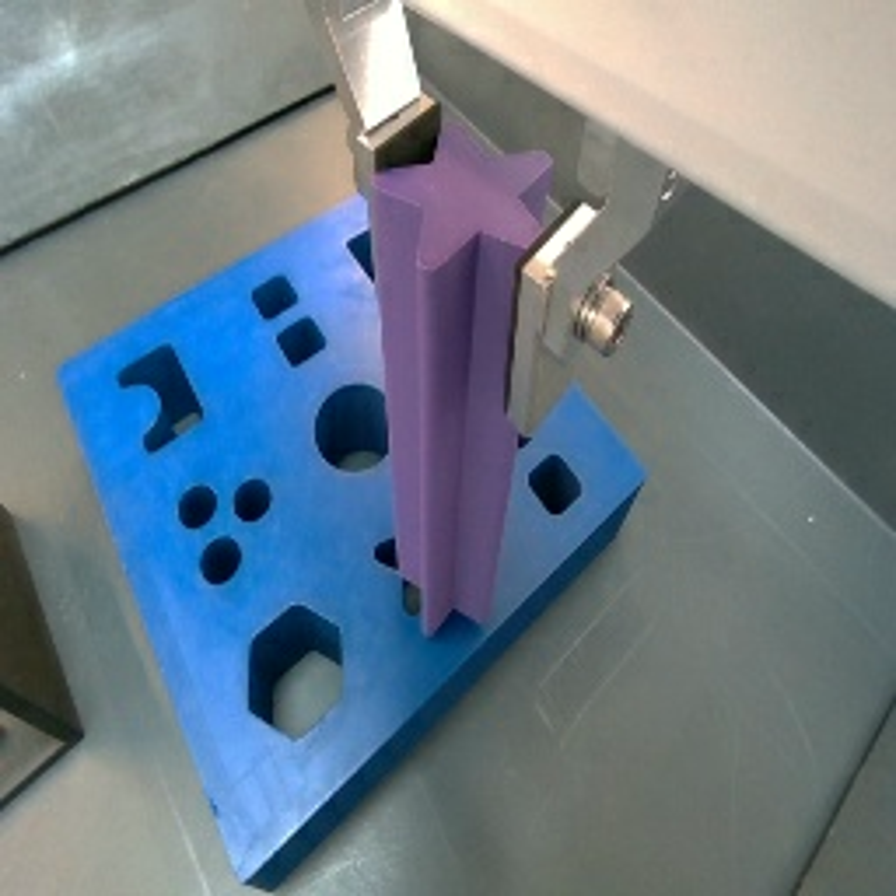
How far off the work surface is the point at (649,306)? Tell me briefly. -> The point at (649,306) is 0.0 centimeters above the work surface.
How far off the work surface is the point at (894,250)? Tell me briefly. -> The point at (894,250) is 23.9 centimeters above the work surface.
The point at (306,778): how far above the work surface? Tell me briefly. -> Measured up from the work surface, the point at (306,778) is at 4.9 centimeters.
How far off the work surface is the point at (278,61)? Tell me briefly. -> Relative to the work surface, the height of the point at (278,61) is 2.6 centimeters.
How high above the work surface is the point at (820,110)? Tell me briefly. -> Measured up from the work surface, the point at (820,110) is at 24.6 centimeters.
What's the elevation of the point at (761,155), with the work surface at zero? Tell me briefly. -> The point at (761,155) is 24.1 centimeters above the work surface.
